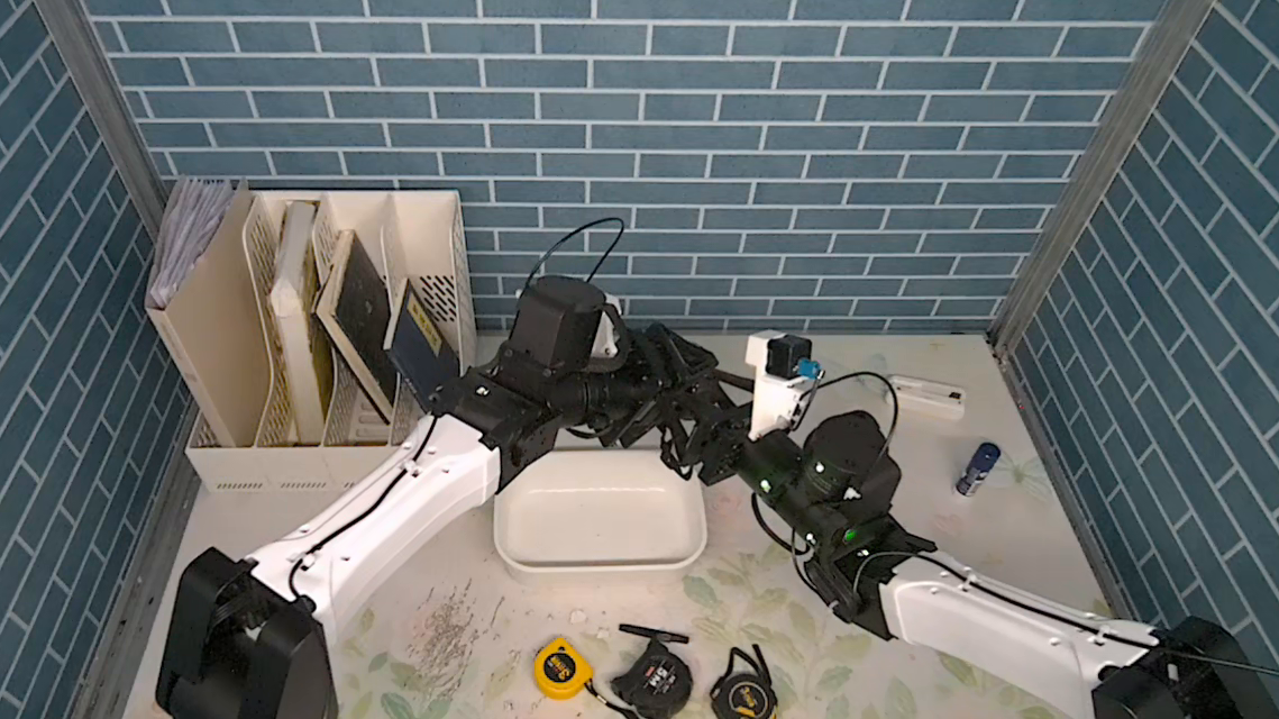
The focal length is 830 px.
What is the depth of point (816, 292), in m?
1.221
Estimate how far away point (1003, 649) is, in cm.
54.1
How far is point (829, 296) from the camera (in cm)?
121.8
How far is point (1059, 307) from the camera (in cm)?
115.8
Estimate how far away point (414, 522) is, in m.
0.541
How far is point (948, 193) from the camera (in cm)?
108.6
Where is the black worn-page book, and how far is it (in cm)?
(352, 311), 100.4 cm
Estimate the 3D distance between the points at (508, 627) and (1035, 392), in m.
0.847
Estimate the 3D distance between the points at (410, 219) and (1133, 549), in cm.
97.6
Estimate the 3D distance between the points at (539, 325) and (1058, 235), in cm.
84.7
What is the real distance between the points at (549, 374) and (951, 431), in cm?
73.9
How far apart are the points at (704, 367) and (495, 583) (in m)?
0.390
